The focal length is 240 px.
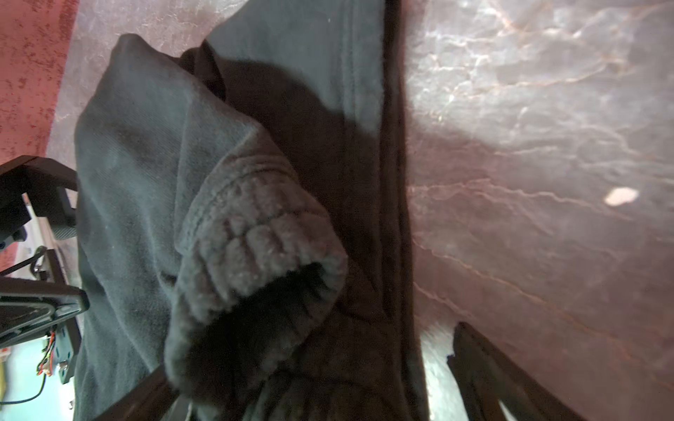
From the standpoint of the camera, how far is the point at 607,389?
0.080m

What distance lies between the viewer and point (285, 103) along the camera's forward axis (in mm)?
127

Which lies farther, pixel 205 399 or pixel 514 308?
pixel 514 308

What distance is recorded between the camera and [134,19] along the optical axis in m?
0.276

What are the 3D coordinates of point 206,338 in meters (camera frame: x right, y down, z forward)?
(-0.037, 0.037, 0.069)

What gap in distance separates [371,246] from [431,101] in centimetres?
6.9

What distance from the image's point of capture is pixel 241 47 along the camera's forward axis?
143mm

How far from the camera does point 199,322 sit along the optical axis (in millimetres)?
60

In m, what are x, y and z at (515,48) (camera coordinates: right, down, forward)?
(0.074, -0.059, 0.096)

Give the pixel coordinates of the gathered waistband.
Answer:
[262, 233]

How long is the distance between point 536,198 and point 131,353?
222mm

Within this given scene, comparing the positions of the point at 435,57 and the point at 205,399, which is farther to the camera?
the point at 435,57

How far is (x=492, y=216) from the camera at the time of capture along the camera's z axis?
0.098 metres

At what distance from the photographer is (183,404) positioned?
0.078 m

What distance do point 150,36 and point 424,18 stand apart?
0.958 feet

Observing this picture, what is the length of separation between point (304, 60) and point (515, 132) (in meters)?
0.102

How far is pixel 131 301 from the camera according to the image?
4.89 inches
